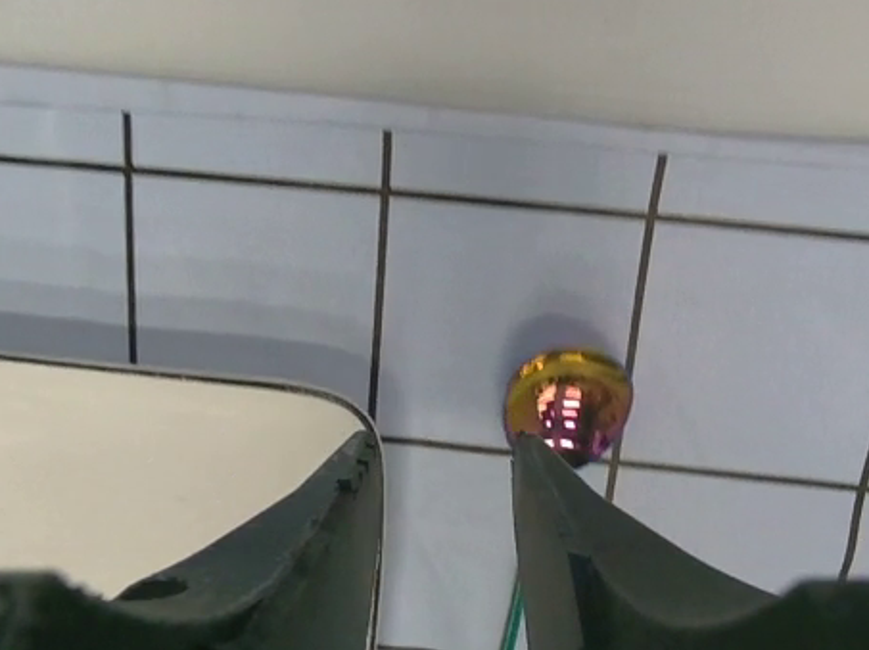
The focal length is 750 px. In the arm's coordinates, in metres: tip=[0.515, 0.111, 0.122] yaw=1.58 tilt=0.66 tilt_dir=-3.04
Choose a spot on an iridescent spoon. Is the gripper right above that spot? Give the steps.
Iridescent spoon: at (572, 394)
Going straight down, the gripper lands at: (471, 347)
Error right in the picture ≈ 0.032 m
Error up in the picture ≈ -0.008 m
Picture right, in the arm's axes = (cos(yaw), sin(yaw)) = (cos(1.58), sin(1.58)) = (-0.009, 1.000)
Picture up, in the arm's axes = (-sin(yaw), cos(yaw)) = (-1.000, -0.009)
Move = error right × picture right + error up × picture up = 0.032 × (-0.009, 1.000) + (-0.008) × (-1.000, -0.009) = (0.008, 0.032) m
Goal = tip + move = (0.515, 0.111) + (0.008, 0.032) = (0.523, 0.143) m
Length of the move = √(0.008² + 0.032²) = 0.033 m
Lined up (within 0.02 m)? 0.033 ≥ 0.02, so no
